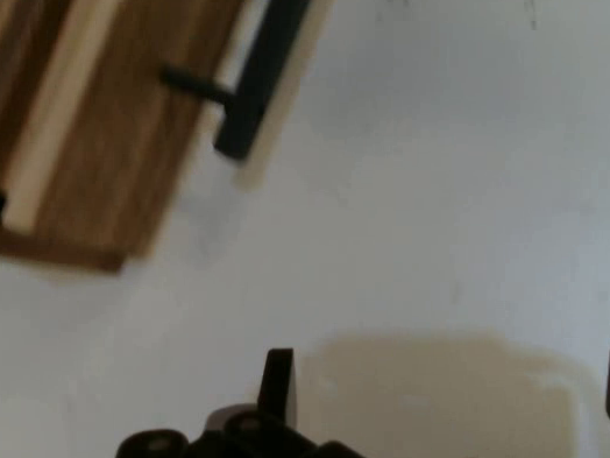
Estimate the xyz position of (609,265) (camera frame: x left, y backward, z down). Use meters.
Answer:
(-0.150, -0.345, 0.018)

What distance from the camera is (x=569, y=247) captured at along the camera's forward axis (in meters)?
0.352

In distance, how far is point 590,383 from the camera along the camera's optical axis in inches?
13.36

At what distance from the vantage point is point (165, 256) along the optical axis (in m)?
0.413

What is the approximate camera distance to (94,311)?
1.376ft

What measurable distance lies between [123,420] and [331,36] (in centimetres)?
24.9

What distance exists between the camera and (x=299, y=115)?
1.322 ft

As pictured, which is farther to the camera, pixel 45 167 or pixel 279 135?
pixel 279 135

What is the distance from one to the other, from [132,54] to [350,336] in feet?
0.590

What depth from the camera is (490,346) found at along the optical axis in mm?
354

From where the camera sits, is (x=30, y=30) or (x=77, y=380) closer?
(x=30, y=30)

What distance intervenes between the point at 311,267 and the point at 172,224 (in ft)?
0.291

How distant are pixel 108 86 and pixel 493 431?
9.84 inches

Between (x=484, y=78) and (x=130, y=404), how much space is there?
0.268 metres

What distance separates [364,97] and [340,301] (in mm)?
115

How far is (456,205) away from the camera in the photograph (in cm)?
37.0

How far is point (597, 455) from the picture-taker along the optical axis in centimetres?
33.4

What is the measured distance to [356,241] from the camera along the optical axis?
382 mm

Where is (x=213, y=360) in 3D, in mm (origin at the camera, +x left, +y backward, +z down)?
(51, -394, 74)

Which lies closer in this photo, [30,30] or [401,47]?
[30,30]

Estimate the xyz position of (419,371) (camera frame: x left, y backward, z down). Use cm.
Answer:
(-5.9, -36.2, 7.4)
